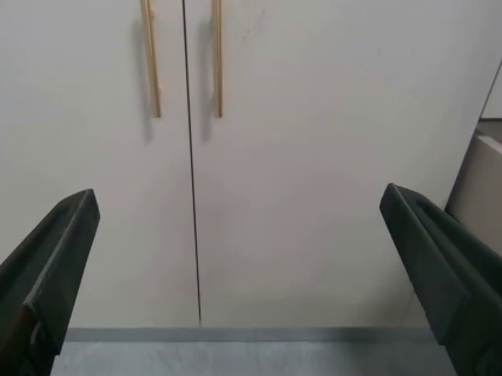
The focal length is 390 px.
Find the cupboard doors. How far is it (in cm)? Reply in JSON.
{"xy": [309, 142], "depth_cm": 54.8}
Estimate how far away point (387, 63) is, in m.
0.49
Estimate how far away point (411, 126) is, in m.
0.54
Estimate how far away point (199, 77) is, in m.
0.49
